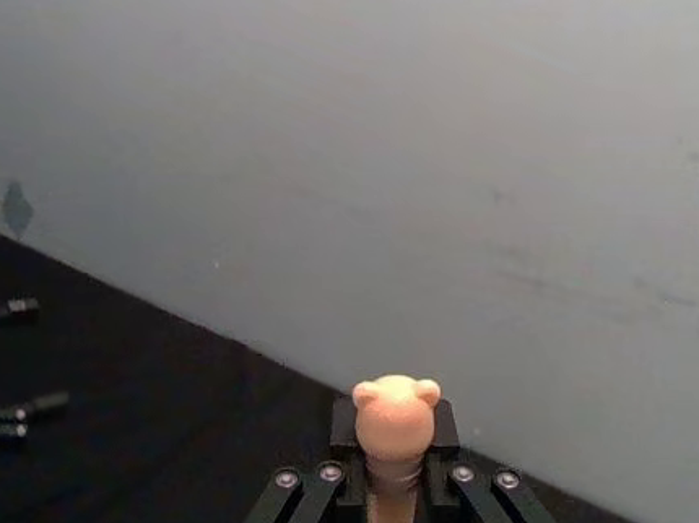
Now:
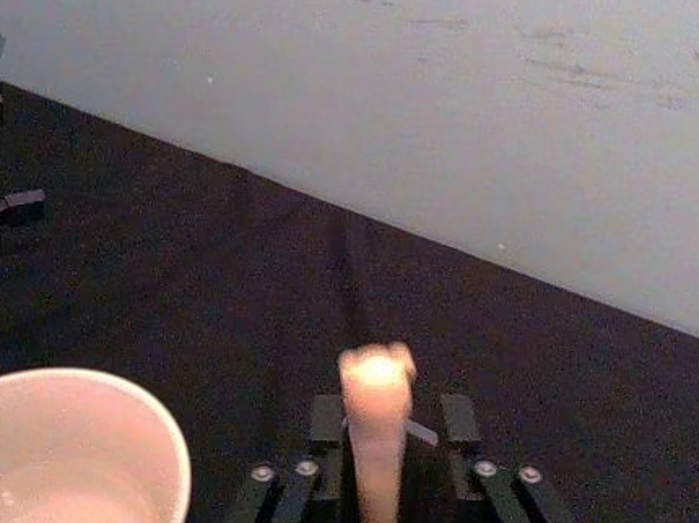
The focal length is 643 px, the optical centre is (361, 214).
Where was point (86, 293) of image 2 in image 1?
[89, 473]
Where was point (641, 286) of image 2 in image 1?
[605, 478]
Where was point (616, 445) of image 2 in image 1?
out of view
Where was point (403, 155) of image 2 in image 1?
[388, 343]
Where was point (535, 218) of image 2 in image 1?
[507, 409]
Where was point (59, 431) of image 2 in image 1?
out of view
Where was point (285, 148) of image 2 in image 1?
[281, 328]
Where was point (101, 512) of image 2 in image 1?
out of view
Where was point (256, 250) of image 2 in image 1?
[249, 431]
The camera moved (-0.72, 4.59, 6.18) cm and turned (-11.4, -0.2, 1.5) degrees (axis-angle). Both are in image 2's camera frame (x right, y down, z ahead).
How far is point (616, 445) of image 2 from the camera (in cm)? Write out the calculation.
In image 1: out of view, so can't triangulate
Estimated depth: about 35.7 cm
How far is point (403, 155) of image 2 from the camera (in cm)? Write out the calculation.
In image 1: (388, 343)
Lens distortion: small
Without the rotation = (388, 343) rotated by (11.4, 0.2, -1.5) degrees = (391, 213)
Disparity in y = 213 - 155 = 58 px
Pixels from centre = 213 - 214 = -1 px
Depth = (focal length * move down - pixels from centre * move ahead) / disparity = (643 * 4.59 - (-1) * 6.18) / 58 = (2951.37 - (-6.18)) / 58 = 2957.55 / 58 = 51.0 cm
